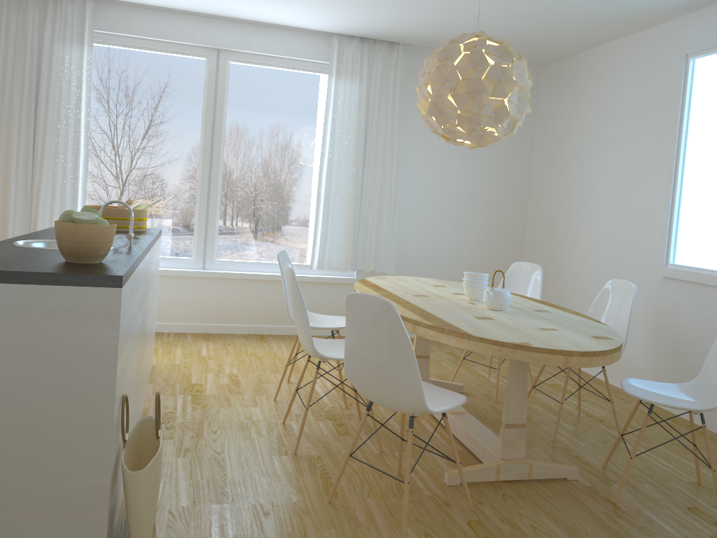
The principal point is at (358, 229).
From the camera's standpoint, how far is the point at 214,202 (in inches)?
213

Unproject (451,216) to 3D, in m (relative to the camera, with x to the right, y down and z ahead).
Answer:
(0.89, -0.13, 5.93)

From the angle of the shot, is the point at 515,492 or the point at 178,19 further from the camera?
the point at 178,19

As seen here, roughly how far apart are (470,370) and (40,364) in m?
3.53

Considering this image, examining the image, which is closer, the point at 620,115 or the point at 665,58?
the point at 665,58

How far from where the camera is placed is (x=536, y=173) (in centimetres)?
601

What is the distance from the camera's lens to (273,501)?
8.29ft

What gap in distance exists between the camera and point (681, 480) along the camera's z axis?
3.05 m

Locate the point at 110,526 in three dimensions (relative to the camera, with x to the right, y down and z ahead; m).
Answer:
(-0.84, 1.00, 2.09)

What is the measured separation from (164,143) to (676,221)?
404cm

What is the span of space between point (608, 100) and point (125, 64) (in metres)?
3.99

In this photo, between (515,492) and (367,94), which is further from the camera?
(367,94)

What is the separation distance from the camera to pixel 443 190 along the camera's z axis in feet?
19.3

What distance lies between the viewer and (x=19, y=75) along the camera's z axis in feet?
15.9

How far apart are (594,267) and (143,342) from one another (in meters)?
3.57

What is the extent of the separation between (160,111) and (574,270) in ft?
12.4

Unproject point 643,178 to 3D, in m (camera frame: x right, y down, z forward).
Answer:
(2.10, -0.38, 4.57)

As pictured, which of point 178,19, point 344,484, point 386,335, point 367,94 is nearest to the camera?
point 386,335

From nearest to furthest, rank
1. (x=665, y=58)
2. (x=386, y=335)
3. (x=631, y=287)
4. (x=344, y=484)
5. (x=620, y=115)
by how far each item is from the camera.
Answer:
(x=386, y=335), (x=344, y=484), (x=631, y=287), (x=665, y=58), (x=620, y=115)

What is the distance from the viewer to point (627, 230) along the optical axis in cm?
471

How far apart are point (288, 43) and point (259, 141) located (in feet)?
2.95

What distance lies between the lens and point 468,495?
2.57 metres

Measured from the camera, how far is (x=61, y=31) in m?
4.91
